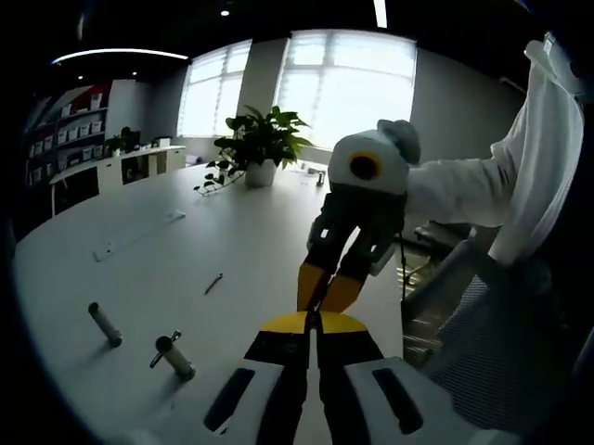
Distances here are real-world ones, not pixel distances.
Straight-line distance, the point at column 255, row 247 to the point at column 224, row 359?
About 10.2 inches
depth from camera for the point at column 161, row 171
About 96.4 inches
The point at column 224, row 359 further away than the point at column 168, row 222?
No
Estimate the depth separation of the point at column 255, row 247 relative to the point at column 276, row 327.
About 12.7 inches
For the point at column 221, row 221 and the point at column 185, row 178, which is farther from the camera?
The point at column 185, row 178
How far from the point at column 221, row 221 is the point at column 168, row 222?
About 6.0 inches
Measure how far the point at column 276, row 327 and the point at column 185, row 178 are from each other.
About 38.7 inches
